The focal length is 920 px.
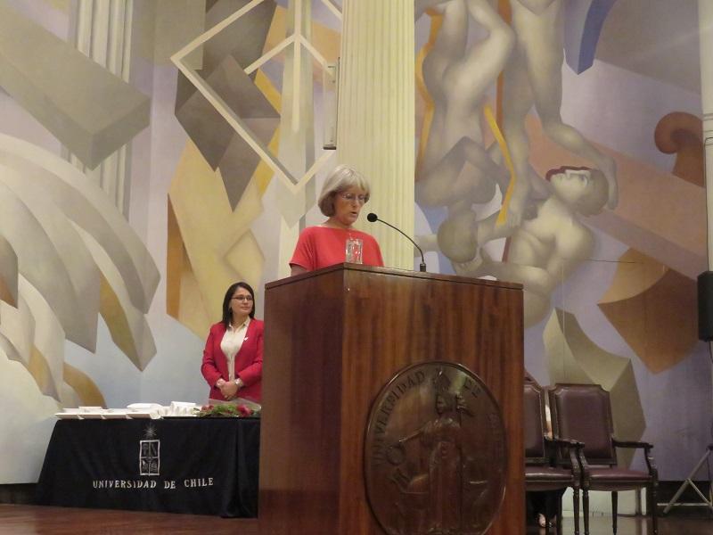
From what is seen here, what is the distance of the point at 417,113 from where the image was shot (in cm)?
758

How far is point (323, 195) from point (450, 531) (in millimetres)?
1307

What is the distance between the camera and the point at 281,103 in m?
7.62

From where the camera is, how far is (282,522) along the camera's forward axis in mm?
2846

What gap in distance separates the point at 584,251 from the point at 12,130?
458 cm

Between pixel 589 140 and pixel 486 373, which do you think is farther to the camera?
pixel 589 140

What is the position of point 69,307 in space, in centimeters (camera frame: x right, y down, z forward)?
(-212, 29, 674)

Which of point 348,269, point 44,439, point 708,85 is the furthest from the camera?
point 708,85

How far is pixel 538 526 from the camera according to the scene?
6.16 meters

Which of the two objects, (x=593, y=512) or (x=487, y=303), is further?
(x=593, y=512)

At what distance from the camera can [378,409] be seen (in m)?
2.64

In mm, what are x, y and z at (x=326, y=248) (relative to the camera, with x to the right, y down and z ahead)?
(-111, -72, 3418)

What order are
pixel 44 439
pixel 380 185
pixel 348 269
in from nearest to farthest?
pixel 348 269, pixel 380 185, pixel 44 439

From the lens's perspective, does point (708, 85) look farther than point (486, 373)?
Yes

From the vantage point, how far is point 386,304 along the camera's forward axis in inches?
107

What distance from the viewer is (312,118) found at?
761 centimetres

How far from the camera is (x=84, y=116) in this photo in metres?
7.05

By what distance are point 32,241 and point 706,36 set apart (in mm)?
5740

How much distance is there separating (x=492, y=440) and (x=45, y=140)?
4951 mm

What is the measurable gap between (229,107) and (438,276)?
515 cm

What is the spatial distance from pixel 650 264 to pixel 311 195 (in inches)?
115

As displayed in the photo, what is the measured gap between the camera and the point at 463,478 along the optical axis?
2.77 metres

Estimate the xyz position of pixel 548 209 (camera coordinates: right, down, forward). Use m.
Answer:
(1.60, -0.48, 7.63)
